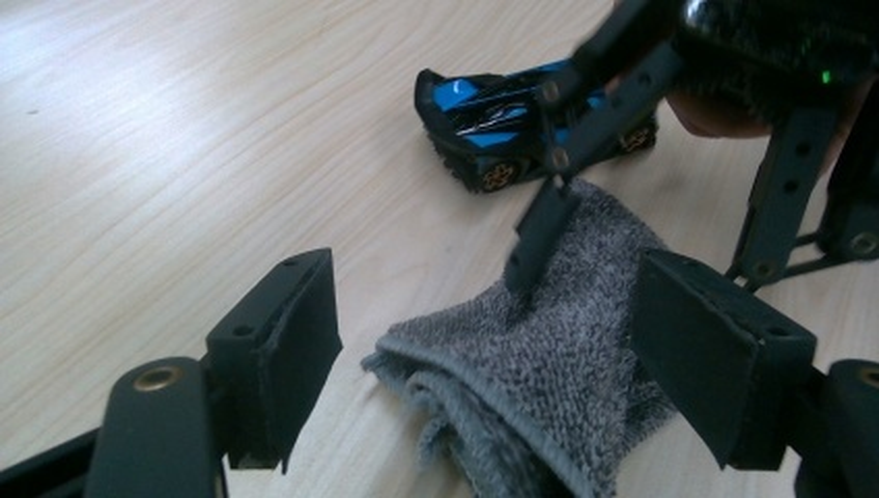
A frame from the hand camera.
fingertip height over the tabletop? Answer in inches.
3.2
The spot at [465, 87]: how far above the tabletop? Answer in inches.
1.1
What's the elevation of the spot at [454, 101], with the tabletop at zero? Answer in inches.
1.1
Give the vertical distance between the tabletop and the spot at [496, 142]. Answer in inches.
1.1
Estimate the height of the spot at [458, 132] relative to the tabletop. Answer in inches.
1.1
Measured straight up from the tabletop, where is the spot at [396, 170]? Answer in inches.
0.0
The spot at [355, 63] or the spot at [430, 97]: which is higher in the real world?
spot at [430, 97]
